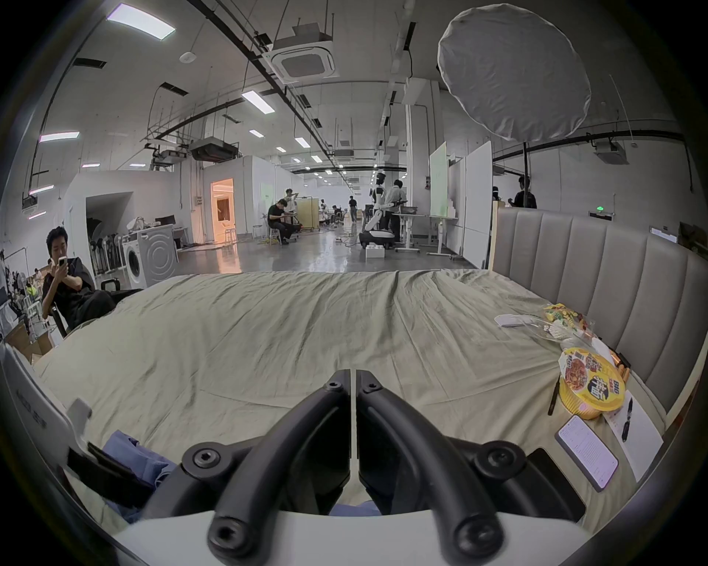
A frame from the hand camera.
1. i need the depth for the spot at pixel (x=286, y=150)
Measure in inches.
259.2 in
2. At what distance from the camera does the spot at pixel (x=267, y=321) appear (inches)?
21.6 in
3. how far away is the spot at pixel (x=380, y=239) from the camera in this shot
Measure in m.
3.960 m
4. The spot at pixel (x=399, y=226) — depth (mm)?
4193 mm
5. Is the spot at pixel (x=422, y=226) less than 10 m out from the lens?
yes
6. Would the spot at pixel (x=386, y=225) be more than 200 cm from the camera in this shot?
yes
